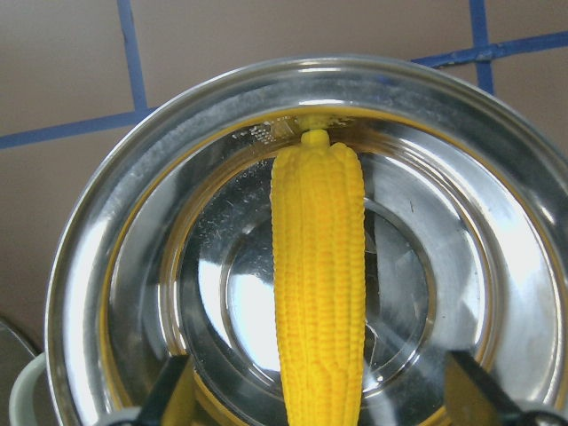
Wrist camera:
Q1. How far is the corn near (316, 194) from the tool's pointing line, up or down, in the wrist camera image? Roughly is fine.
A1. About 6 cm up.

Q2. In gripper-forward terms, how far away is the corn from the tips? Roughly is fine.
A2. 5 cm.

